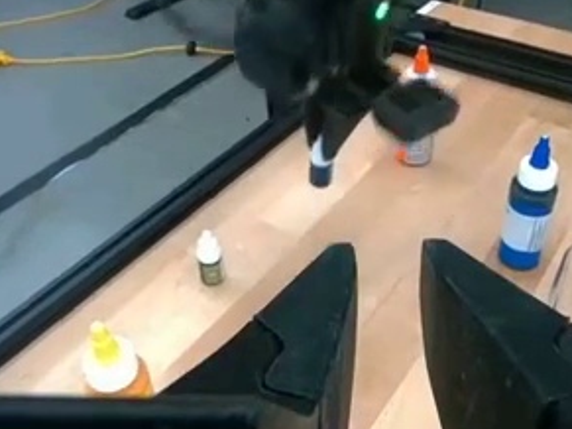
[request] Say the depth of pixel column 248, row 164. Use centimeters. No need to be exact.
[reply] 64 centimeters.
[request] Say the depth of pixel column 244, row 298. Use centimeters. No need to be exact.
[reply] 51 centimeters.
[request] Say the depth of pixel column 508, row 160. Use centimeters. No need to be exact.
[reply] 65 centimeters.
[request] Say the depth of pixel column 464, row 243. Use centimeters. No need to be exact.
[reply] 56 centimeters.
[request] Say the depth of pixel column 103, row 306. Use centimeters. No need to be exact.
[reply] 51 centimeters.
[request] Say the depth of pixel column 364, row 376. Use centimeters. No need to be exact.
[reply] 45 centimeters.
